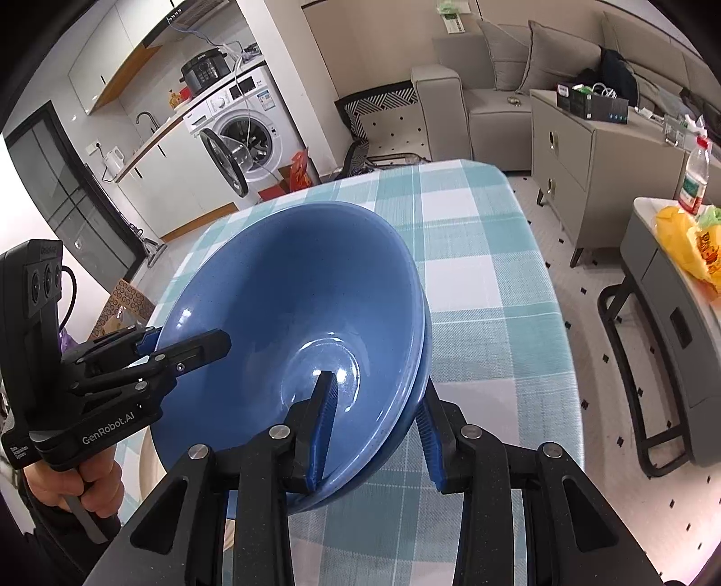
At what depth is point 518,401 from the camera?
0.191 metres

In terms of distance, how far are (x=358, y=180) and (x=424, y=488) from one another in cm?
48.2

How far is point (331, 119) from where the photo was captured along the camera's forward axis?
1317 millimetres

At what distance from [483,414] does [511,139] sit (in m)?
1.171

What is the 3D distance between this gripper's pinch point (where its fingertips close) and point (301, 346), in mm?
80

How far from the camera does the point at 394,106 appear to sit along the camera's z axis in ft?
4.708

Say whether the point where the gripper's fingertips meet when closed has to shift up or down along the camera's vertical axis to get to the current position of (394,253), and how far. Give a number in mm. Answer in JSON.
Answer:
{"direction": "up", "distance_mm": 62}

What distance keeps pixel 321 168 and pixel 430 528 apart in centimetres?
160.8

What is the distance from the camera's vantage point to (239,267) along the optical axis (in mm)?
170

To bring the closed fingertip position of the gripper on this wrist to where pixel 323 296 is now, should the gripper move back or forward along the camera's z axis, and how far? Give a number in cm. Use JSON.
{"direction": "forward", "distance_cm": 4.9}

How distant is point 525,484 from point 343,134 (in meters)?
1.836

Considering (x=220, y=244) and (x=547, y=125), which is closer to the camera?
(x=220, y=244)

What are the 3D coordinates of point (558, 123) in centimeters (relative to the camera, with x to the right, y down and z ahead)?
(50.7, -51.7, 49.4)

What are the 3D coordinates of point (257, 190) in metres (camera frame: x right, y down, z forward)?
(-0.707, -0.743, 1.465)

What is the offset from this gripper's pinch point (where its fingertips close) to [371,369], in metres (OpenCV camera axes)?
(-0.002, -0.005, 0.025)

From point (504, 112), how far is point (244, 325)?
3.906ft

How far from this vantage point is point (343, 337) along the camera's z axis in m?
0.178

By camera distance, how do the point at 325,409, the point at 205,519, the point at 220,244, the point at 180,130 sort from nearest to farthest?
the point at 205,519
the point at 325,409
the point at 220,244
the point at 180,130

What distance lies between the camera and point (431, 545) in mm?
146

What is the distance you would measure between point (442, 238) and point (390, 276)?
0.715 feet

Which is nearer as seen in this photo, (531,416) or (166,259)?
(531,416)

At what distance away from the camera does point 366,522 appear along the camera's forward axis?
6.69 inches

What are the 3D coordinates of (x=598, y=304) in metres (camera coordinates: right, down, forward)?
(0.662, -0.025, 0.616)

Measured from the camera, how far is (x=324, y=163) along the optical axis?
136.9cm

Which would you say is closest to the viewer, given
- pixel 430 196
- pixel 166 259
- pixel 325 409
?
pixel 325 409

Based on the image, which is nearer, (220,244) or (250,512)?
(250,512)

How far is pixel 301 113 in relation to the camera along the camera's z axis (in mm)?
1109
